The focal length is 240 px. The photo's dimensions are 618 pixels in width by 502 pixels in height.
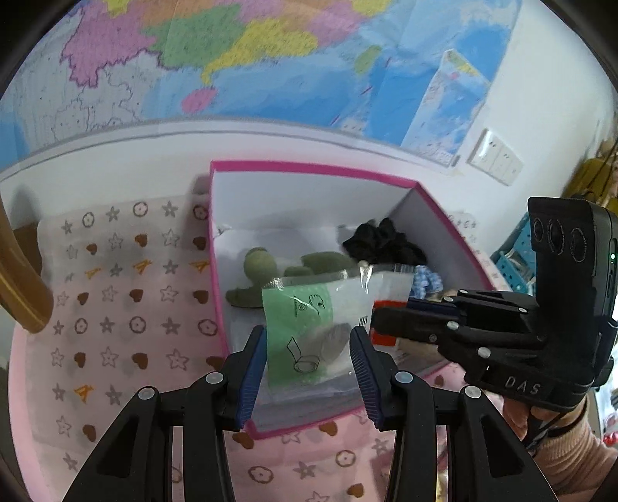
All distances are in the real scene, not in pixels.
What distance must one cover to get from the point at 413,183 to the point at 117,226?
16.28 inches

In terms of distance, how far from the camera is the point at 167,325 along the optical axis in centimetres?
20.8

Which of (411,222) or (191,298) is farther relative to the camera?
(411,222)

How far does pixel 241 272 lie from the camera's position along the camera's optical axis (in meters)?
0.264

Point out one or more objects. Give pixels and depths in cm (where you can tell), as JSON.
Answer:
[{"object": "blue basket", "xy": [513, 255], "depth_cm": 69.6}, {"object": "pink-rimmed white box", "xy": [309, 170], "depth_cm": 25.9}, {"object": "large map", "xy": [251, 58]}]

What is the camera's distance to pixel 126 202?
0.220m

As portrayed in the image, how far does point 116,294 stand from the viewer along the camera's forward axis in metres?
0.206

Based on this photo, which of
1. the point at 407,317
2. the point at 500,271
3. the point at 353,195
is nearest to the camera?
the point at 407,317

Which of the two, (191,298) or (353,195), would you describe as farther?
(353,195)

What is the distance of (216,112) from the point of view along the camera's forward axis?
197 millimetres

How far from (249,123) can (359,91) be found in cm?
13.4

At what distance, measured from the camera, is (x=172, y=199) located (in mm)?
244

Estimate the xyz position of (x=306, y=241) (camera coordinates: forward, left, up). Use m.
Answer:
(0.324, 0.004, 0.039)

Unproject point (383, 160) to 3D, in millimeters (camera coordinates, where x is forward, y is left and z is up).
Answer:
(314, -109, 163)

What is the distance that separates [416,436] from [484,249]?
0.895 metres

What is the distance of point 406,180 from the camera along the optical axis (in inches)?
12.20

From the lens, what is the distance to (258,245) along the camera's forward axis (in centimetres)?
29.6

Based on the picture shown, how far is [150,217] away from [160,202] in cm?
2.2
